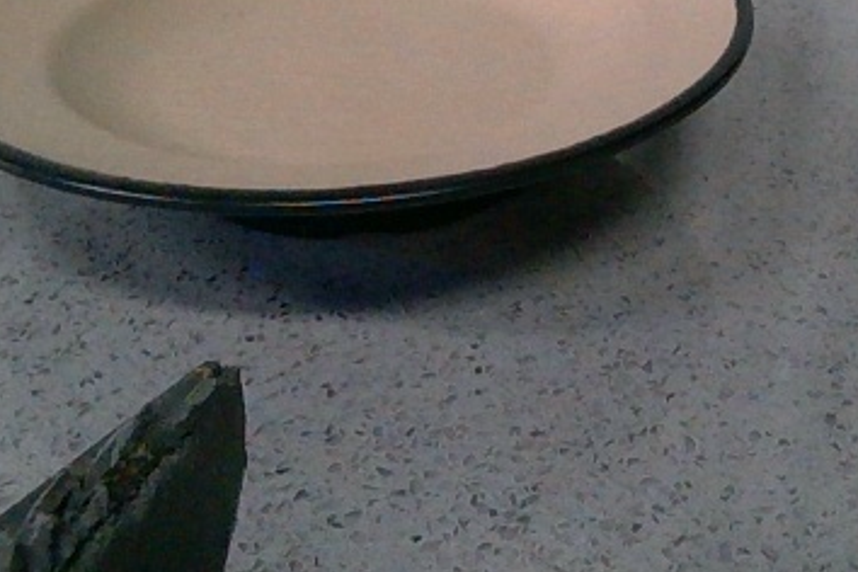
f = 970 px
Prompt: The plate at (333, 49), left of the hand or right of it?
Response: left

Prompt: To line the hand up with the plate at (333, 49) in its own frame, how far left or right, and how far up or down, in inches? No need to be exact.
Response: 3 left, then 2 down

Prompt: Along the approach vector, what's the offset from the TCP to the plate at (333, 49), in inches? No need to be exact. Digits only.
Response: 8

